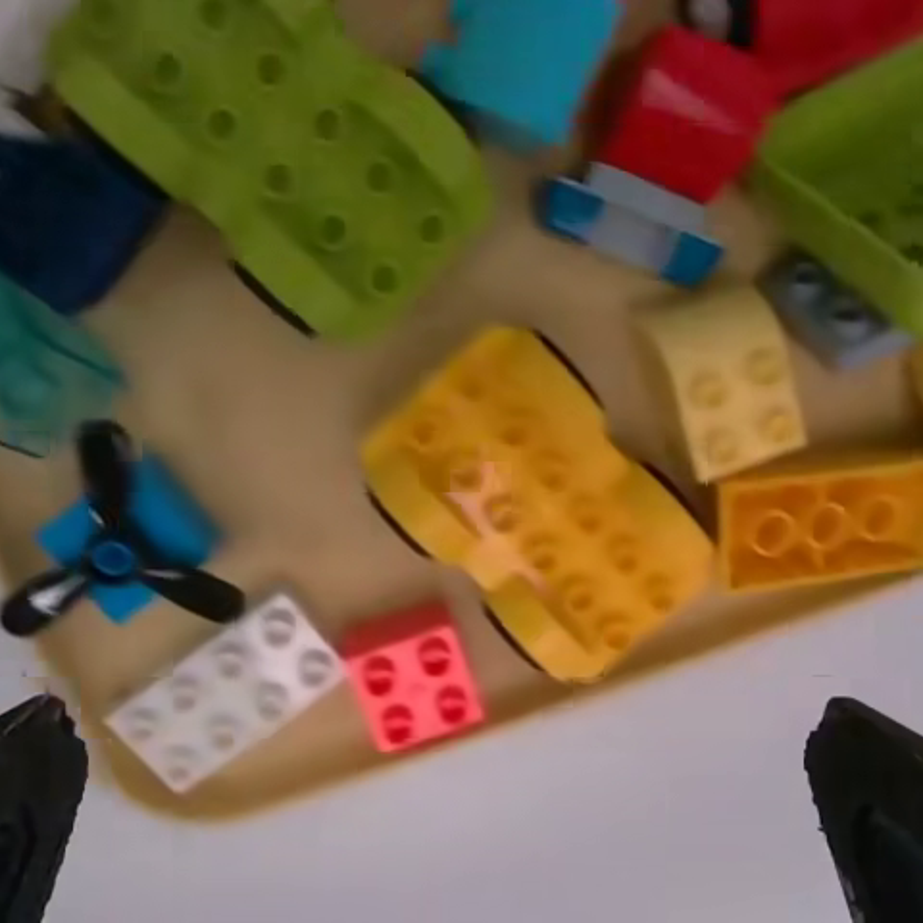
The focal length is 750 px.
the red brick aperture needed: 3.2 cm.
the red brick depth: 20.9 cm.
